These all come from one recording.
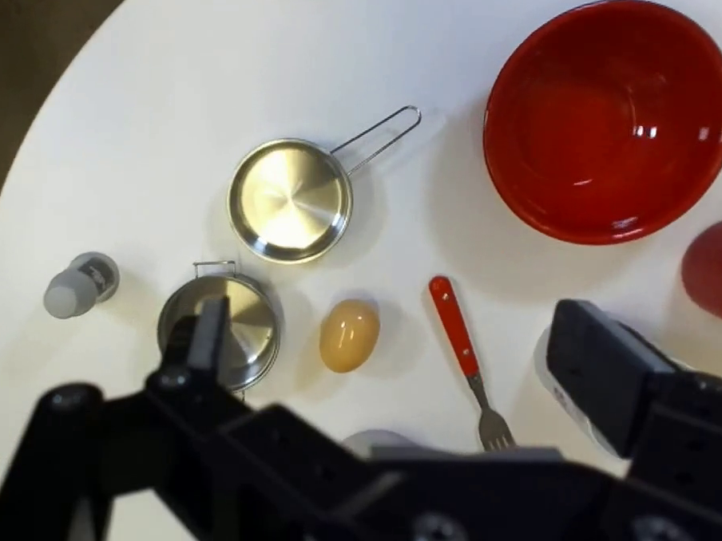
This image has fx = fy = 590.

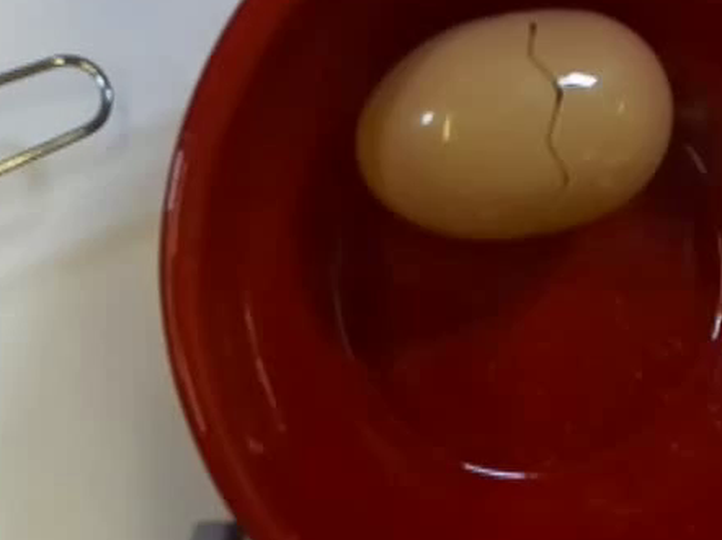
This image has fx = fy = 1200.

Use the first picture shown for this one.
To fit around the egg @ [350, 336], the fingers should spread 4.9cm.
